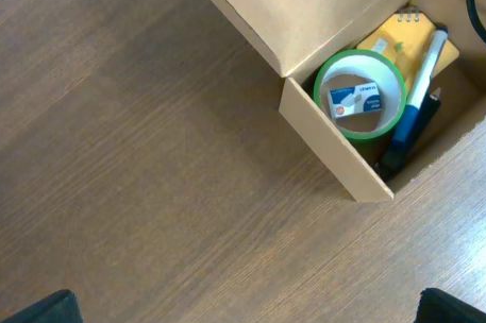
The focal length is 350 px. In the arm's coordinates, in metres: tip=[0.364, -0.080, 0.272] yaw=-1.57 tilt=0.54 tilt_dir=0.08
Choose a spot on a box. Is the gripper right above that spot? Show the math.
Box: pixel (300, 26)
Where the gripper would land: (263, 237)
Gap right in the picture ≈ 0.032 m
Gap up in the picture ≈ 0.182 m
Picture right, in the arm's axes = (cos(yaw), sin(yaw)) = (cos(-1.57), sin(-1.57)) = (0.001, -1.000)
Picture up, in the arm's axes = (-sin(yaw), cos(yaw)) = (1.000, 0.001)
Move = gap right × picture right + gap up × picture up = 0.032 × (0.001, -1.000) + 0.182 × (1.000, 0.001) = (0.182, -0.032) m
New position = tip + move = (0.364, -0.080) + (0.182, -0.032) = (0.546, -0.112) m
Length of the move = √(0.182² + (-0.032)²) = 0.185 m
Lined up (within 0.02 m)? 0.185 ≥ 0.02, so no
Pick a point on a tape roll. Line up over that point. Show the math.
Tape roll: pixel (362, 63)
Where the gripper would land: (263, 237)
Gap right in the picture ≈ 0.101 m
Gap up in the picture ≈ 0.181 m
Picture right, in the arm's axes = (cos(yaw), sin(yaw)) = (cos(-1.57), sin(-1.57)) = (0.001, -1.000)
Picture up, in the arm's axes = (-sin(yaw), cos(yaw)) = (1.000, 0.001)
Move = gap right × picture right + gap up × picture up = 0.101 × (0.001, -1.000) + 0.181 × (1.000, 0.001) = (0.181, -0.101) m
New position = tip + move = (0.364, -0.080) + (0.181, -0.101) = (0.545, -0.181) m
Length of the move = √(0.181² + (-0.101)²) = 0.207 m
Lined up to begin with (within 0.02 m)? 0.207 ≥ 0.02, so no
